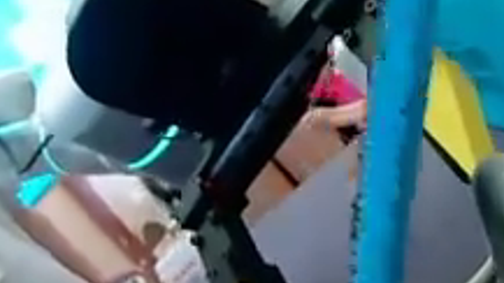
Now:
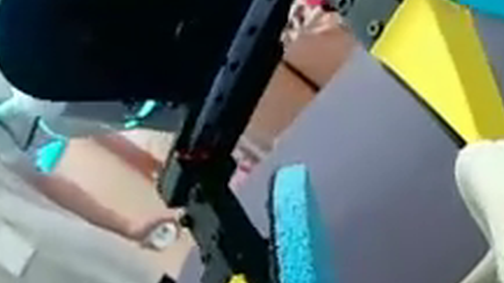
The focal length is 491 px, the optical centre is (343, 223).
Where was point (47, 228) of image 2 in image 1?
[19, 259]
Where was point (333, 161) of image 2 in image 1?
[312, 240]
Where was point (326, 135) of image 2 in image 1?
[307, 218]
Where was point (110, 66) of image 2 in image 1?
[161, 88]
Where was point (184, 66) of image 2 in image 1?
[221, 104]
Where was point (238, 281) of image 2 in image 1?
out of view
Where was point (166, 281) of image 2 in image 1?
out of view
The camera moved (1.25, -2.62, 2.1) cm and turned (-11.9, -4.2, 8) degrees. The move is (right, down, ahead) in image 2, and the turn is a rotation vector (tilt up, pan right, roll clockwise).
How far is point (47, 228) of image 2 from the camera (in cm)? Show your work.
Same point in image 1: (19, 259)
Lens distortion: too large to triangulate
Estimated depth ≈ 88.5 cm
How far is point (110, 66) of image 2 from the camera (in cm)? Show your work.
Same point in image 1: (161, 88)
Lens distortion: too large to triangulate
Estimated depth ≈ 15.5 cm
